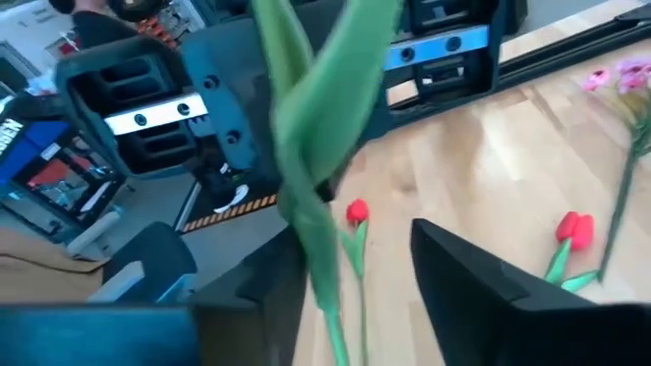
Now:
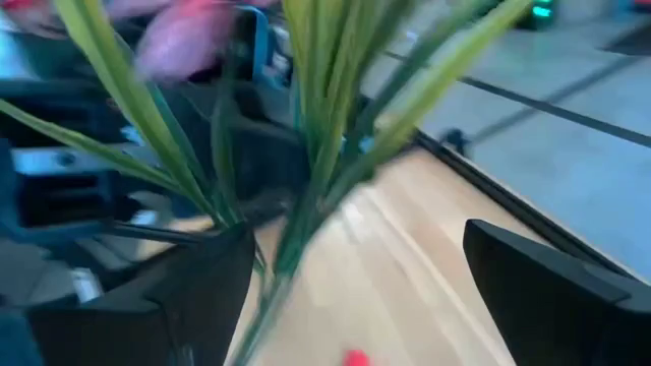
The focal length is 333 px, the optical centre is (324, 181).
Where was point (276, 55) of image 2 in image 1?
out of view
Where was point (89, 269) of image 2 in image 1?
hidden
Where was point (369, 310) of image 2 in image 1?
[580, 189]
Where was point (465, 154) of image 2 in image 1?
out of view
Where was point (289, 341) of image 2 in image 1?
[480, 206]
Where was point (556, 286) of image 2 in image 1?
on the gripper
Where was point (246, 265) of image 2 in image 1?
on the gripper
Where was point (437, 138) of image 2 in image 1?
out of view
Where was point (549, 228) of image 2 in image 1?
out of view
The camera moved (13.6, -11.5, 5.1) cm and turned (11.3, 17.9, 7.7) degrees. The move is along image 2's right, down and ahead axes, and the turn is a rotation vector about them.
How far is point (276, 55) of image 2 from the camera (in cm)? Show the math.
Match in image 1: out of view, so can't triangulate
Depth by eye ≈ 18.3 cm
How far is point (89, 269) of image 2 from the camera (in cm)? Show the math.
Match in image 1: hidden, so can't triangulate
Depth by eye ≈ 66.7 cm
